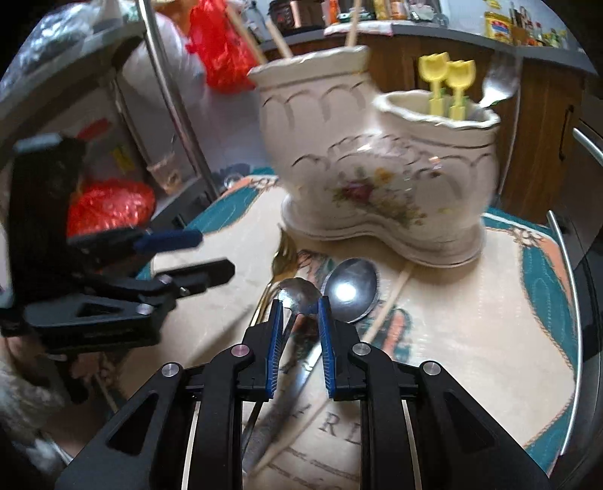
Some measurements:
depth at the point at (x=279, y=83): 11.0 cm
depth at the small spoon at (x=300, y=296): 12.8 cm
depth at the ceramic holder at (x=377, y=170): 12.9 cm
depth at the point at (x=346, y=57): 9.5 cm
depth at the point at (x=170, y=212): 45.4 cm
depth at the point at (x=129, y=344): 8.2 cm
